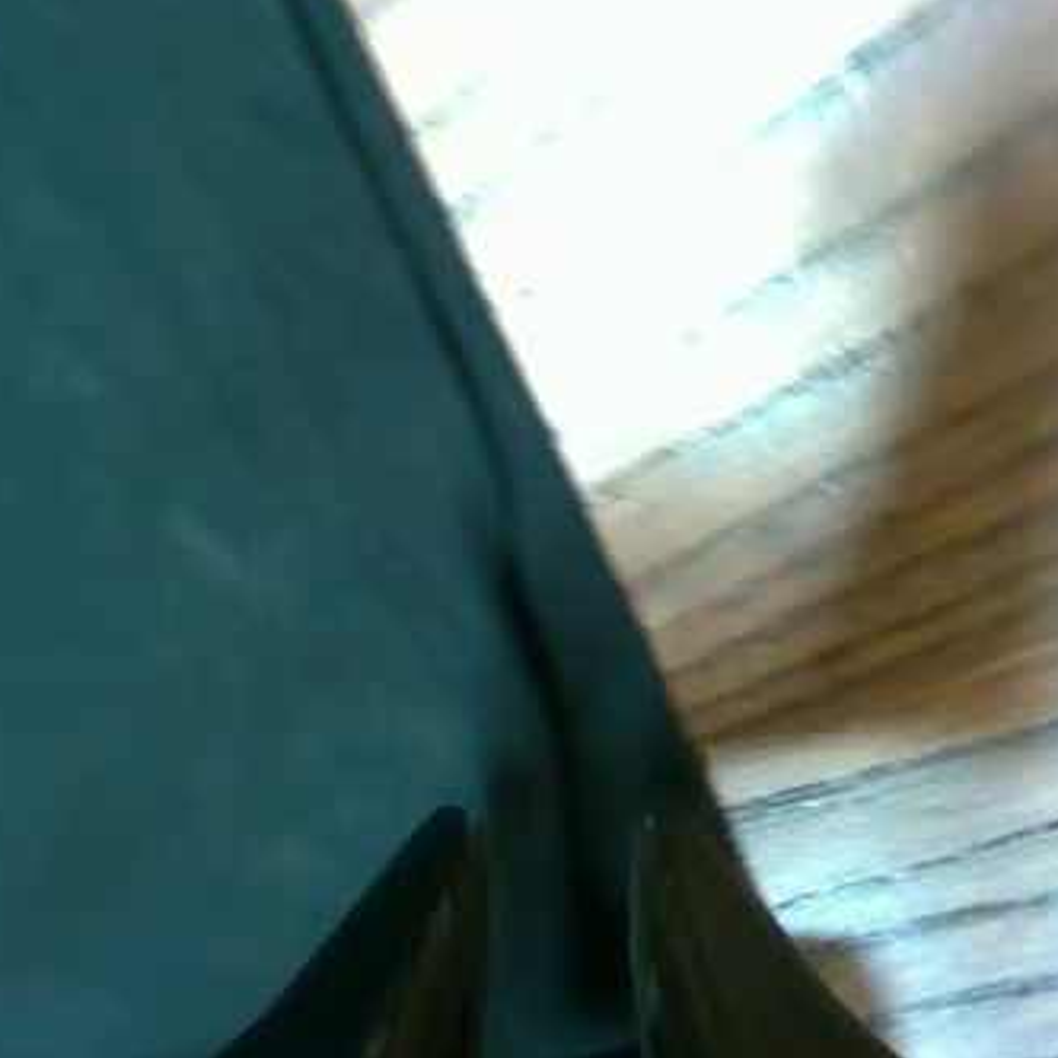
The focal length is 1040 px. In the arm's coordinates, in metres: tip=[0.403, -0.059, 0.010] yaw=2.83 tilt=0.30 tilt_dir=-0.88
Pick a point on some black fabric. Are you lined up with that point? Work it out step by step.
Black fabric: at (78, 584)
Going straight down, the gripper lands at: (593, 775)
Gap right in the image: about -0.063 m
Gap up in the image: about 0.014 m
Image right, in the arm's axes = (cos(yaw), sin(yaw)) = (cos(2.83), sin(2.83)) = (-0.952, 0.307)
Image up, in the arm's axes = (-sin(yaw), cos(yaw)) = (-0.307, -0.952)
Move = gap right * image right + gap up * image up = -0.063 * (-0.952, 0.307) + 0.014 * (-0.307, -0.952) = (0.056, -0.033) m
Goal = tip + move = (0.403, -0.059) + (0.056, -0.033) = (0.459, -0.092) m
Length of the move = sqrt(0.056^2 + (-0.033)^2) = 0.065 m
Lined up (within 0.02 m)? 0.065 >= 0.02, so no
